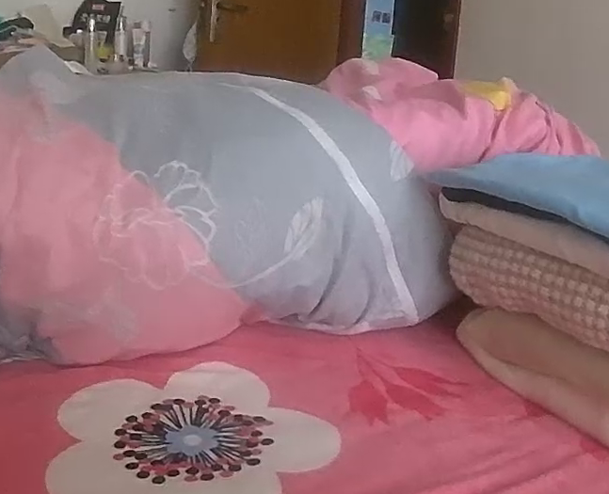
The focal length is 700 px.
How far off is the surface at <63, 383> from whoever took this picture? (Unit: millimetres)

643 mm.

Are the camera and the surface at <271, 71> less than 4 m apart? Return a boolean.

True

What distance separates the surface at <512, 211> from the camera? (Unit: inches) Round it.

24 in.

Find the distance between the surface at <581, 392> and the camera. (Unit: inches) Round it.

23 in.

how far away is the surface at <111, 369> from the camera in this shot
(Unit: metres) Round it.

0.67 m.

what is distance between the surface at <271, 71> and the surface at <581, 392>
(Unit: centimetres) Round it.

214 cm.

